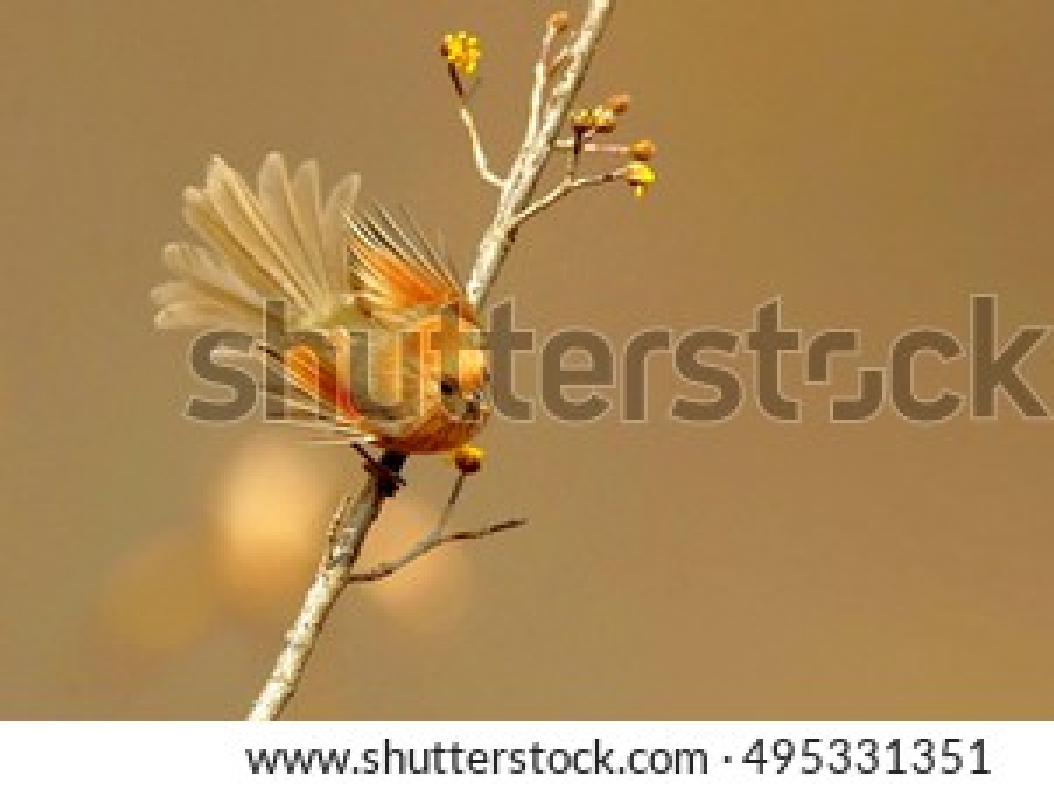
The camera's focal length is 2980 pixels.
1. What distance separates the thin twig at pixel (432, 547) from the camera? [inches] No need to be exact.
31
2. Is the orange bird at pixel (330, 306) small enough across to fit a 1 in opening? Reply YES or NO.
NO
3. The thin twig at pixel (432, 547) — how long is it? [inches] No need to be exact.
2
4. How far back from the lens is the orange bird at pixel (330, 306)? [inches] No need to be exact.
31
